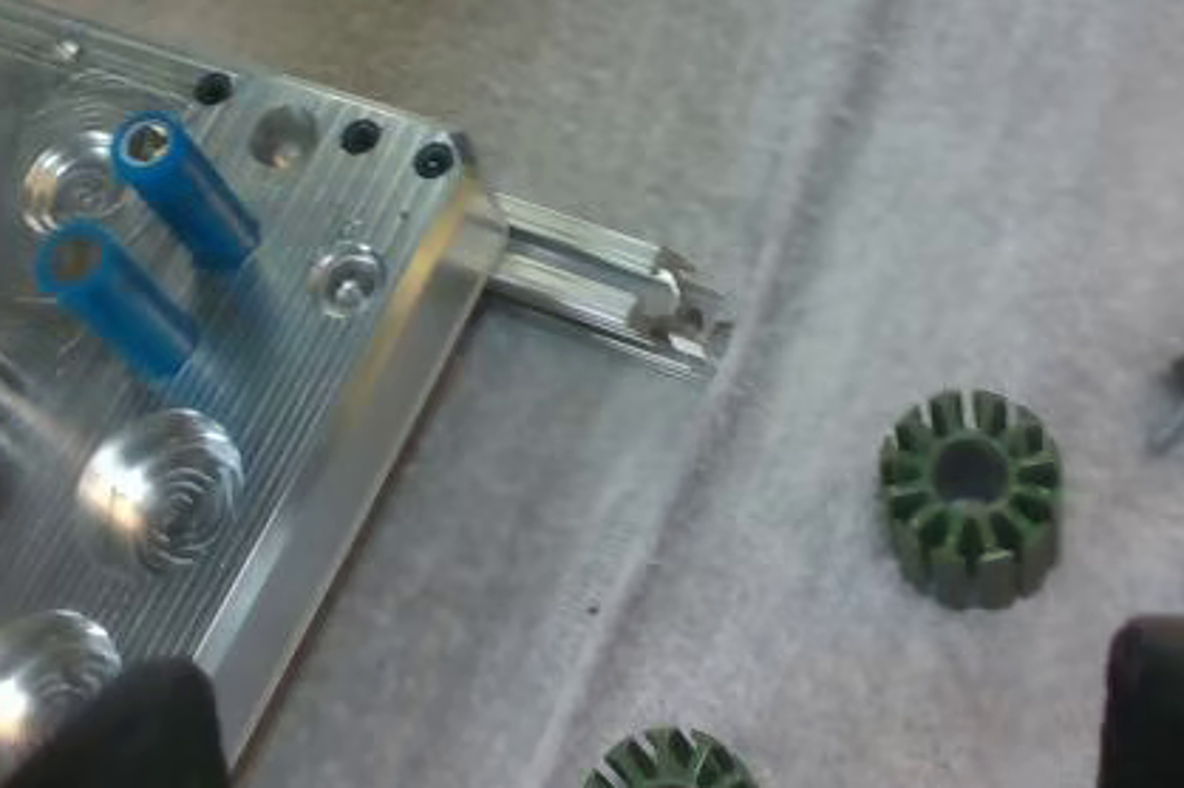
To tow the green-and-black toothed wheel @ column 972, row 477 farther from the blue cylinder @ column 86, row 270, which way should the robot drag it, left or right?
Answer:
right
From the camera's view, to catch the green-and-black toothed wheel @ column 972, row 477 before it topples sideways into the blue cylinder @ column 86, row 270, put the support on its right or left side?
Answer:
left
